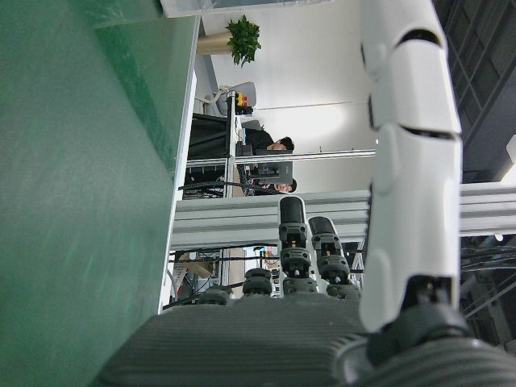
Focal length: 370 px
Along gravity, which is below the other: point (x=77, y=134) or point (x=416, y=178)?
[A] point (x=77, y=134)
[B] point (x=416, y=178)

A

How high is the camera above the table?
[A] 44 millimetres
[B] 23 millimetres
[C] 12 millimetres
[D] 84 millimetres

D

